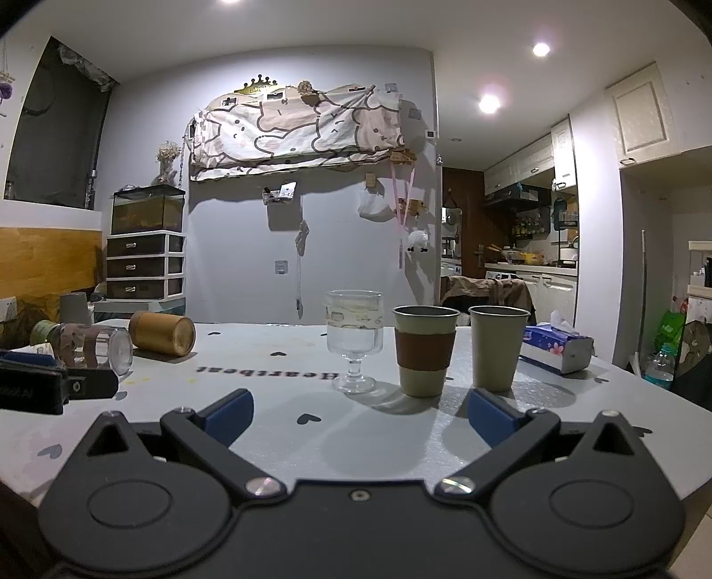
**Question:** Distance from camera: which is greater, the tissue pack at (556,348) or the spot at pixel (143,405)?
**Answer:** tissue pack at (556,348)

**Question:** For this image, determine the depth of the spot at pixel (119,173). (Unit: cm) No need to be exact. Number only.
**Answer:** 127

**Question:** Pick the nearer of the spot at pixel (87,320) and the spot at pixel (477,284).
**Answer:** spot at pixel (87,320)

